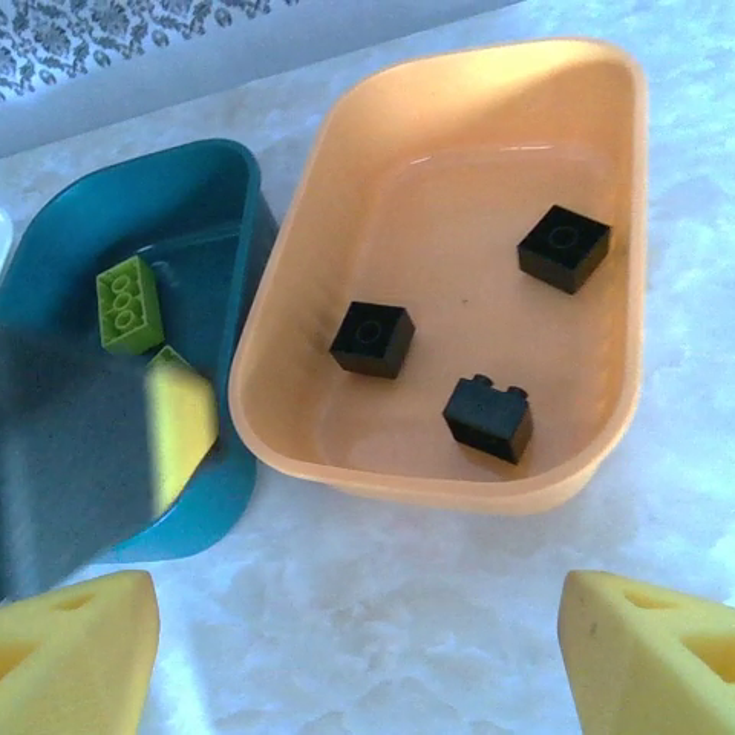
<question>Rotating the image by a full turn, which half holds the dark teal tub at (182, 207), left or right?
A. right
B. left</question>
<answer>B.</answer>
<question>Of right or left, which half of the picture contains the lime green lego at (129, 307)?
A. left
B. right</question>
<answer>A.</answer>
<question>To tow the lime green lego at (129, 307) further from the centre of the photo, which side of it should the rope be tied to, left or right?
A. right
B. left</question>
<answer>B.</answer>
